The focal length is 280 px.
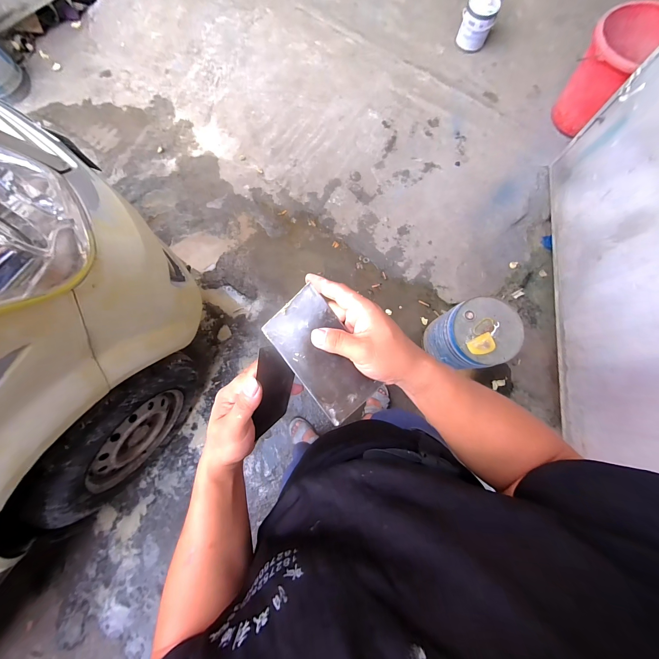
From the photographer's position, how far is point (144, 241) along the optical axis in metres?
0.720

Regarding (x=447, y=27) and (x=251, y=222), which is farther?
(x=447, y=27)

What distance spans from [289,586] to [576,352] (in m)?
1.394

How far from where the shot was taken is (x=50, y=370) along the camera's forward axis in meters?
0.572

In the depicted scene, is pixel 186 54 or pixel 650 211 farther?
pixel 186 54

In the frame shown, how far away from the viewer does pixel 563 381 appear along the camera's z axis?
1187 millimetres

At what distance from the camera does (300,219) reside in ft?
5.086

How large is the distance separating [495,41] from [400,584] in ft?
8.368

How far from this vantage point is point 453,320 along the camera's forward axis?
1.075 metres

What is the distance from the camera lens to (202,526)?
0.308 m

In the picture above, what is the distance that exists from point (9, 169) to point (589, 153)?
6.019ft

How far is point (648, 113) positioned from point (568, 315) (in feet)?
2.289

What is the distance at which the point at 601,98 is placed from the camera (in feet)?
3.970

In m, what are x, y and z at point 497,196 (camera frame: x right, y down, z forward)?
(0.891, -0.707, 1.502)

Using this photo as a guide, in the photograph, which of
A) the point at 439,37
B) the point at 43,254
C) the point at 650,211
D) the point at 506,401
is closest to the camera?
the point at 506,401

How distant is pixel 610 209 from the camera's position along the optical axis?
1.024m

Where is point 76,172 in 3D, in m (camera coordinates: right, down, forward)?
(-0.631, -0.392, 0.706)

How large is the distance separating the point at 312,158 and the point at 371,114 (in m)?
0.390

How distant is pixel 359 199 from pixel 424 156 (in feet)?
1.322

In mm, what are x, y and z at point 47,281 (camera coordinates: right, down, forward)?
(-502, -85, 504)

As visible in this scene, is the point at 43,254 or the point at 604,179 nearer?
the point at 43,254

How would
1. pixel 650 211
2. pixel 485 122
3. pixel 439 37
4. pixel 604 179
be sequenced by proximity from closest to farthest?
pixel 650 211 < pixel 604 179 < pixel 485 122 < pixel 439 37

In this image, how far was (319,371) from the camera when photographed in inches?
11.67
